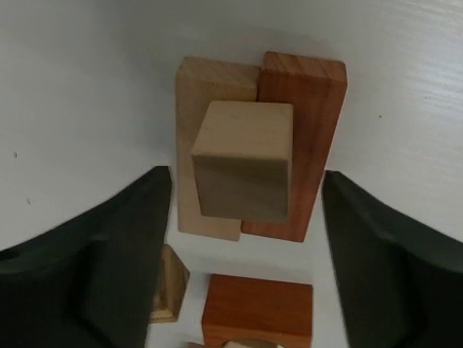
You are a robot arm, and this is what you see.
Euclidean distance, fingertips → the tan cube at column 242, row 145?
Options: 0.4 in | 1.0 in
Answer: 1.0 in
